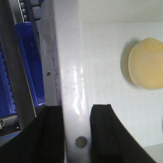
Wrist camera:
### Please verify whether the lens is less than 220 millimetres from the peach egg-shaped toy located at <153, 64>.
No.

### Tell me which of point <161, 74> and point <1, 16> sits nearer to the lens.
point <161, 74>

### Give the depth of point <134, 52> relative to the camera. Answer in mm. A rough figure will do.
305

